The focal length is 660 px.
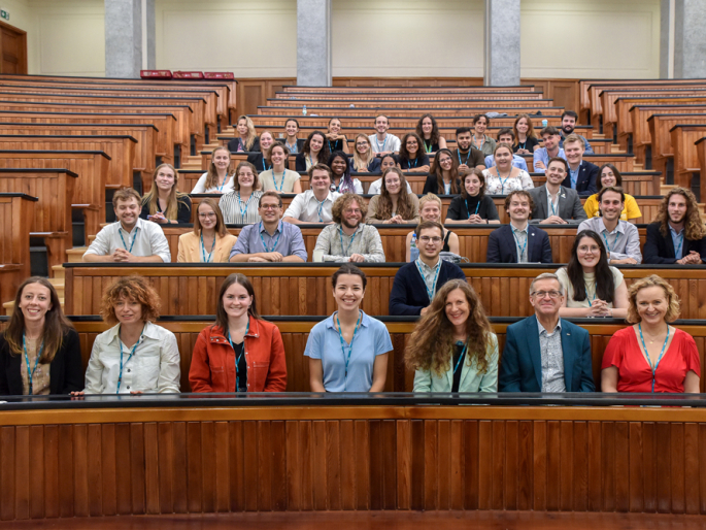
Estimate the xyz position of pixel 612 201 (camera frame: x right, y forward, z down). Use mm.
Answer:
(1189, 3015, -290)

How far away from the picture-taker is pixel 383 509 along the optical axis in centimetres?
176

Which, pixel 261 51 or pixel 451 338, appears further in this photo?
pixel 261 51

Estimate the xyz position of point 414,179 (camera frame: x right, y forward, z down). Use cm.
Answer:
(41, 444, -57)

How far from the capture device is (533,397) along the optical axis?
1.73 meters

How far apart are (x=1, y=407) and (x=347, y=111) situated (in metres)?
5.68

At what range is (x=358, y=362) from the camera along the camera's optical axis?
219cm

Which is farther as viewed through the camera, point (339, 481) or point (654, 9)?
point (654, 9)

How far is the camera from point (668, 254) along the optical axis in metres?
3.03

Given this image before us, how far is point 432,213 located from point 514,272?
516 mm

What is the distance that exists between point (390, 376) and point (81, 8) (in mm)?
11669

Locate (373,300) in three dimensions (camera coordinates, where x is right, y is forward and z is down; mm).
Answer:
(87, 2801, 150)

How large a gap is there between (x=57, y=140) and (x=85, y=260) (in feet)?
7.16

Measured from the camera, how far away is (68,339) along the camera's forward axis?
226 cm

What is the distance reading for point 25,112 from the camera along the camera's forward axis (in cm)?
622

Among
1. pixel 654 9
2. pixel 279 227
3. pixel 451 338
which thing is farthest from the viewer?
pixel 654 9

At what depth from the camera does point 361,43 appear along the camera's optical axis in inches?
456

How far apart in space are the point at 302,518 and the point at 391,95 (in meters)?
6.91

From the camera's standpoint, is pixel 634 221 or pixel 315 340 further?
pixel 634 221

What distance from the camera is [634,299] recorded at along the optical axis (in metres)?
2.20

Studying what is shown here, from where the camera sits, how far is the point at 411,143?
15.2 feet

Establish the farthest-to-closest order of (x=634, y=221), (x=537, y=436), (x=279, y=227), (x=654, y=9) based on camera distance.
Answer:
(x=654, y=9) > (x=634, y=221) > (x=279, y=227) > (x=537, y=436)

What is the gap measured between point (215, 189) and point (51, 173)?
3.04 ft
